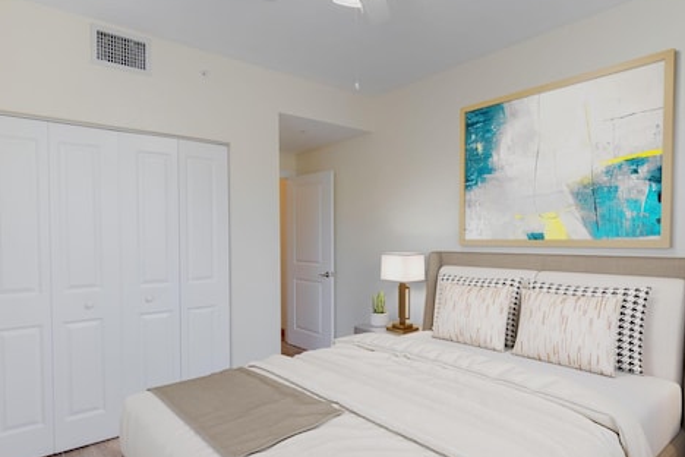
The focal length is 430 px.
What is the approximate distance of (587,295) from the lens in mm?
2290

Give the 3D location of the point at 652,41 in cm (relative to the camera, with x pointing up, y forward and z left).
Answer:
(106, 239, -176)

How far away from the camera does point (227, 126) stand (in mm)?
3406

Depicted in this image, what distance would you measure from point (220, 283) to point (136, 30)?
6.04ft

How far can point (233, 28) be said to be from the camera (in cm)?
294

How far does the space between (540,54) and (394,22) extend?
3.41ft

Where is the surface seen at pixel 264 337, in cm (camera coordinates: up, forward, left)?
(-91, 356, 64)

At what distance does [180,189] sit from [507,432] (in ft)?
8.80

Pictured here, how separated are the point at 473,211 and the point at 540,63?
1114mm

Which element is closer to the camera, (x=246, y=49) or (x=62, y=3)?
(x=62, y=3)

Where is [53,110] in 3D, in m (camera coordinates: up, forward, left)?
(0.70, 2.70, 1.74)

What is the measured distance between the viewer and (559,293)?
240 centimetres

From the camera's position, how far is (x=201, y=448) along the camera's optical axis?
4.64 ft

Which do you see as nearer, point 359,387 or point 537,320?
point 359,387

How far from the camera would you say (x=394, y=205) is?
158 inches

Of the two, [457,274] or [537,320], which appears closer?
[537,320]

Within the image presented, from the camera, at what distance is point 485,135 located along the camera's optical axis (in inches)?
126

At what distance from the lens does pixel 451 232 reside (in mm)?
3490

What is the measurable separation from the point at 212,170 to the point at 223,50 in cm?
89

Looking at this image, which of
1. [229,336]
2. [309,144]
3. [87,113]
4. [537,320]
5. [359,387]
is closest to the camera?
[359,387]

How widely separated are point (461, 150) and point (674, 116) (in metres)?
1.40

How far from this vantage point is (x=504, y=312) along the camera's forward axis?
2.56 metres

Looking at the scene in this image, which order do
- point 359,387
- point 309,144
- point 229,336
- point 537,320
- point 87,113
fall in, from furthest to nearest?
1. point 309,144
2. point 229,336
3. point 87,113
4. point 537,320
5. point 359,387
